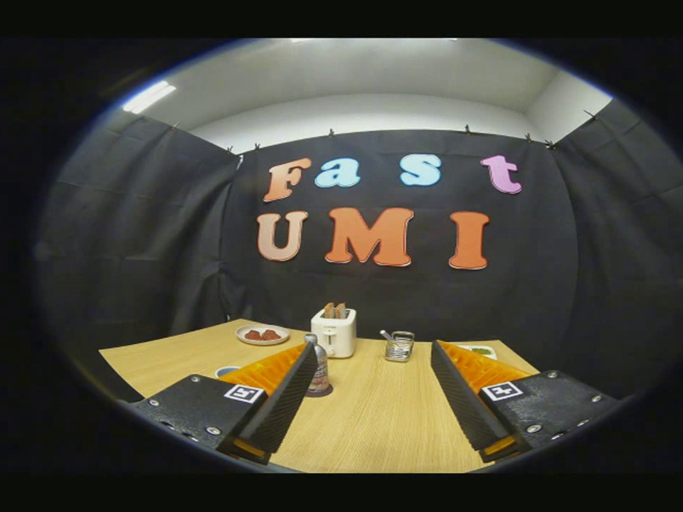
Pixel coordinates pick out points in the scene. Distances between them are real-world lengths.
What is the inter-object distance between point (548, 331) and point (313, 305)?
115.9 centimetres

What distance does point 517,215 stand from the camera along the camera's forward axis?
80.0 centimetres

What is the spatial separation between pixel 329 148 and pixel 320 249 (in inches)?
24.00

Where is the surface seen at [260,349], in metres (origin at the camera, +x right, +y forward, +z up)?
(-0.305, 0.752, -0.384)

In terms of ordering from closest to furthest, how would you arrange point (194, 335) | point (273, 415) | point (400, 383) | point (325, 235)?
point (273, 415)
point (400, 383)
point (194, 335)
point (325, 235)

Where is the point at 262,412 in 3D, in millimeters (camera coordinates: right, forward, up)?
(-32, 63, -65)

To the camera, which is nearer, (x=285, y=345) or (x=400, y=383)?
(x=400, y=383)

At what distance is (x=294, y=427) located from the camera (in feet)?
1.058

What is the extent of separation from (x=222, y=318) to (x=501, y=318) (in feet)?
4.678

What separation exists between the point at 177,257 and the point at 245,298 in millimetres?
465

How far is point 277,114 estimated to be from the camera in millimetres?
1366

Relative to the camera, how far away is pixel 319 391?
0.463 m

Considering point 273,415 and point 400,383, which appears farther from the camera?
point 400,383

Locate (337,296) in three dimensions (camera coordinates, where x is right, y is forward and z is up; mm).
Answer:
(-20, 1041, -212)

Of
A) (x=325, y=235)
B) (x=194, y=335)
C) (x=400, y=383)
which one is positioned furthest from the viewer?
(x=325, y=235)

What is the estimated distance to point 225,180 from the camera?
1217 millimetres

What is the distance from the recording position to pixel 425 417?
13.86 inches

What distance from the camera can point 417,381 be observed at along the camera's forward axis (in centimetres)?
53.6

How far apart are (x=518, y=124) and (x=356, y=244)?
1.422 meters

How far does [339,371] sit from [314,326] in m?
0.180

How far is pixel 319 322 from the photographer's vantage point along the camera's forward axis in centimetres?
70.4

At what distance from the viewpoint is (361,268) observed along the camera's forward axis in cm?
101.2
